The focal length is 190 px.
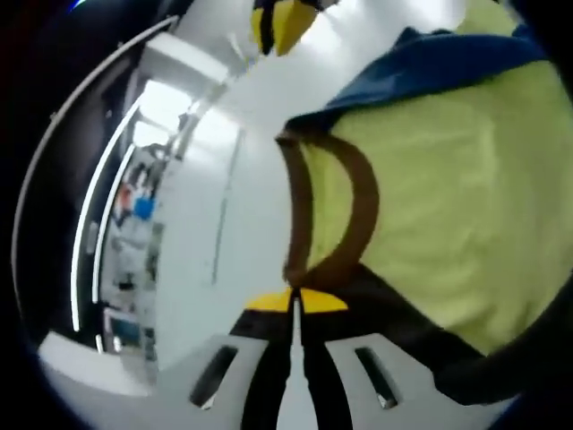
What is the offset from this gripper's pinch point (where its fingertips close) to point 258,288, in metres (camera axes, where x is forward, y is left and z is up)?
(0.045, 0.031, -0.025)

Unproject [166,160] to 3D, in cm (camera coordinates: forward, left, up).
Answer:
(193.8, 157.5, 60.7)

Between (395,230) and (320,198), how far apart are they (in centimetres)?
6.4

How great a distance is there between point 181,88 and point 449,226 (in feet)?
15.501

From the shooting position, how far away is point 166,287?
1.376ft

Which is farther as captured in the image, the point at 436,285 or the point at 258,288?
the point at 258,288

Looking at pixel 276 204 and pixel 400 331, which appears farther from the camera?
pixel 276 204

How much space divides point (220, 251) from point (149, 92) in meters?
5.097

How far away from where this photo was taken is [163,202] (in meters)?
1.718

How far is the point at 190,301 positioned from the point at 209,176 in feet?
0.826

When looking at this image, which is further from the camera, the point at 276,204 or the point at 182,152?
the point at 182,152

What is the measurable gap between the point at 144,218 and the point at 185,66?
310.0cm

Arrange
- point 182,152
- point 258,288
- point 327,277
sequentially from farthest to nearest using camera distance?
1. point 182,152
2. point 258,288
3. point 327,277

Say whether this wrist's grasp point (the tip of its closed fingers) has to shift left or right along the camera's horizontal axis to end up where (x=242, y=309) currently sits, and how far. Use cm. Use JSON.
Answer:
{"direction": "left", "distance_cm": 5.2}

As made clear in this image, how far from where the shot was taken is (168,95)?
3.119 m

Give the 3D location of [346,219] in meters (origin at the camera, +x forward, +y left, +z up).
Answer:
(0.127, -0.037, -0.006)

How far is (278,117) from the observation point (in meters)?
0.246

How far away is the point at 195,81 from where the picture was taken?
291.1 centimetres

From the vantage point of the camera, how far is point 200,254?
290 millimetres

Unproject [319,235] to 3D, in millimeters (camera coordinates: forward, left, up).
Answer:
(134, -18, -18)

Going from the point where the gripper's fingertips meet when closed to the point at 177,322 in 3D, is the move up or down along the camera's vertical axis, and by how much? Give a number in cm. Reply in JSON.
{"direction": "down", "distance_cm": 19.6}

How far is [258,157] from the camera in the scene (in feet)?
0.810

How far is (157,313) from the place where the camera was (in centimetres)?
47.8

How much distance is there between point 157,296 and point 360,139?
0.769 metres

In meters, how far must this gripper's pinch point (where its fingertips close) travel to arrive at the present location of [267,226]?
0.076

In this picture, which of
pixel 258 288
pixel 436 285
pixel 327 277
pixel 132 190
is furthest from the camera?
pixel 132 190

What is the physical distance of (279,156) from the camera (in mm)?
212
